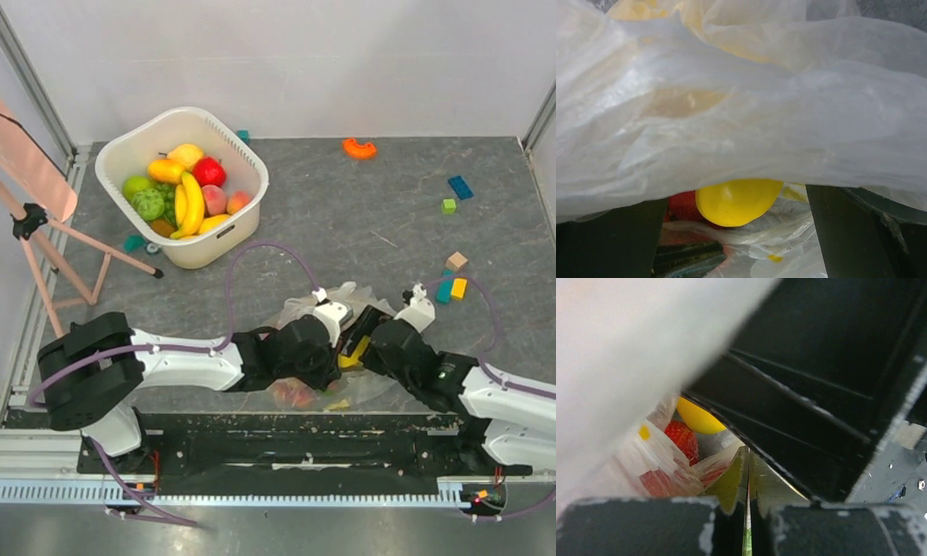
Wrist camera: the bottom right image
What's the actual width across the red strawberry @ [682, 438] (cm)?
1.2 centimetres
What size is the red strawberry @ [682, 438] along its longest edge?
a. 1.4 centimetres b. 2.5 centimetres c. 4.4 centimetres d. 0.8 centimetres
b
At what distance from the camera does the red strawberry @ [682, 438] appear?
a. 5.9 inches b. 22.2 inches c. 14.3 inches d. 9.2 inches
a
